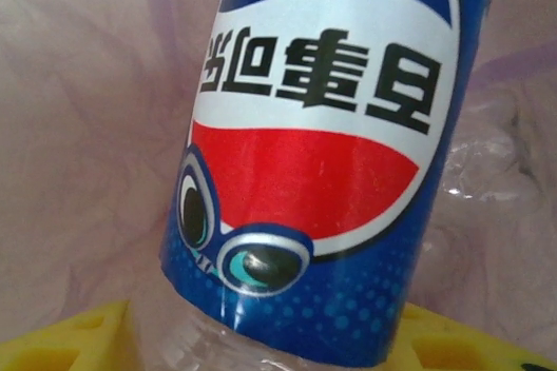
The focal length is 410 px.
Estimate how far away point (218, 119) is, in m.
0.066
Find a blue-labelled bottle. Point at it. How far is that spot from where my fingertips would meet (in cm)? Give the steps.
Where the fingertips would meet: at (242, 320), depth ~ 9.3 cm
Blue-labelled bottle: at (343, 43), depth ~ 5.8 cm
Ahead = object depth - fingertip depth = 5.8 - 9.3 = -3.5 cm
Right of the fingertips ~ 1.4 cm
Down from the fingertips ~ -5.2 cm
Straight-line distance = sqrt(ahead**2 + right**2 + down**2) = sqrt((-3.5)**2 + 1.4**2 + (-5.2)**2) = 6.4 cm
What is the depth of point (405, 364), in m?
0.063
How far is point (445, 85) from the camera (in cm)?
6.0
